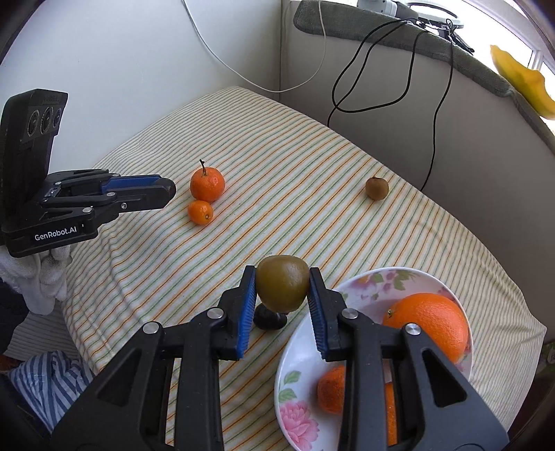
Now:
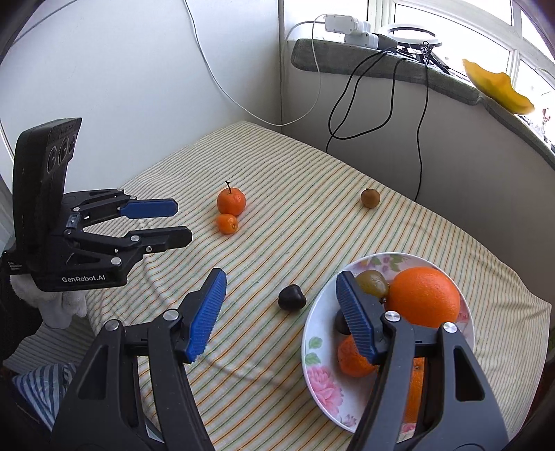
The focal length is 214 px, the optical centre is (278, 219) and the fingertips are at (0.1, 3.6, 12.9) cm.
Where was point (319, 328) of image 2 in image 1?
[299, 360]
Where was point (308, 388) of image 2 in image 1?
[280, 426]
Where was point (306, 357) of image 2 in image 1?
[279, 393]
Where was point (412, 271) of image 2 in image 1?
[421, 297]
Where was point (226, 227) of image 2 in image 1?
[198, 218]
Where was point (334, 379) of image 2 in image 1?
[310, 414]
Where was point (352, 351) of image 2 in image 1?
[333, 386]
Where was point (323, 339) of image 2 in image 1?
[302, 372]
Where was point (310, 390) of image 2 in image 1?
[282, 428]
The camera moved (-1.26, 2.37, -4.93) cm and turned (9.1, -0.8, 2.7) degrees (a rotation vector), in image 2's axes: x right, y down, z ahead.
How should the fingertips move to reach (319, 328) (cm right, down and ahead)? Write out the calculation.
In image 1: (299, 360)
Lens distortion: too large to triangulate
Depth ~ 15.2 cm
Right of the camera ~ 3.2 cm
Down from the camera ~ 8.6 cm
Offset = (right, down, depth) - fingertips = (3.2, 8.6, 15.2) - (0.1, 3.6, 12.9) = (3.1, 5.0, 2.3) cm
Between the fingers? no
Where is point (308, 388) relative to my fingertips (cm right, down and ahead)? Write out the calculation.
In image 1: (280, 426)
Lens distortion: too large to triangulate
Depth ~ 11.5 cm
Right of the camera ~ 2.1 cm
Down from the camera ~ 11.9 cm
Offset = (right, down, depth) - fingertips = (2.1, 11.9, 11.5) - (0.1, 3.6, 12.9) = (2.0, 8.3, -1.4) cm
Between the fingers? no
